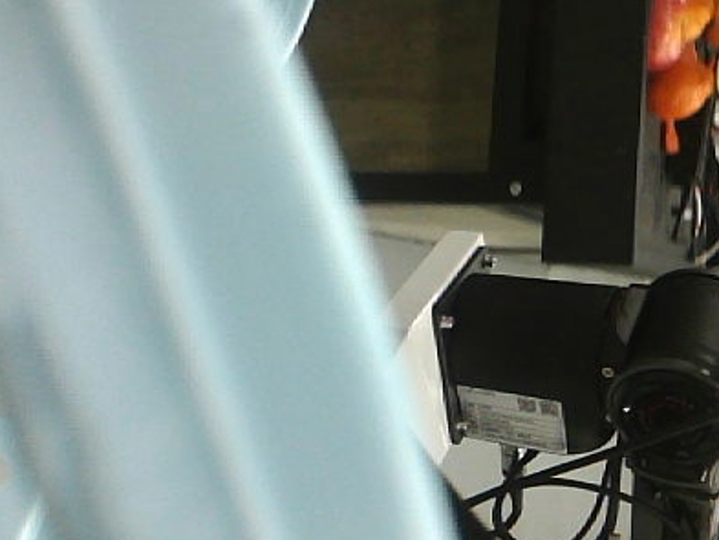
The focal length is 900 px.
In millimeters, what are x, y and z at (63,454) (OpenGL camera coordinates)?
(-55, -34, -165)

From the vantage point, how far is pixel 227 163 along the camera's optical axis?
0.063 meters

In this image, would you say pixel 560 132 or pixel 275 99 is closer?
pixel 275 99

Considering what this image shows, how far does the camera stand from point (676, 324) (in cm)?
48.1

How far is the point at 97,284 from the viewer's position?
6.3 cm

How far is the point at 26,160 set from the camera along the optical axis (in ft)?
0.214

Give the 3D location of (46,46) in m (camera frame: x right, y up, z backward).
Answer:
(-0.023, 0.017, -0.067)

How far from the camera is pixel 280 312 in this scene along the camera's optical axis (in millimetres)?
63

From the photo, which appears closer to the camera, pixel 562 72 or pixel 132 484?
pixel 132 484

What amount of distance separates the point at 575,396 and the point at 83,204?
1.653 feet

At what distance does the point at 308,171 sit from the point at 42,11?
0.024m

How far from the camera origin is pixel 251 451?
6.4cm

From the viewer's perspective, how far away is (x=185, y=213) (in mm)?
63

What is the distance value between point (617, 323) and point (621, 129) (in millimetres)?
569

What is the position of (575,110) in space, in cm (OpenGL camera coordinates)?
(24.8, 18.4, -104.8)

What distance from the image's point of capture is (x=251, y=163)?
0.063 meters

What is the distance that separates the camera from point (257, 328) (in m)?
0.063

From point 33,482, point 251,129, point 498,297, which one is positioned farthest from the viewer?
point 498,297

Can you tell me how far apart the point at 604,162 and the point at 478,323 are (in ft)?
1.808

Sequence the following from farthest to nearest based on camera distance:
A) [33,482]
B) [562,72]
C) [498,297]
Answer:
[562,72]
[498,297]
[33,482]

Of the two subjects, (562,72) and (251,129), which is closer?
(251,129)
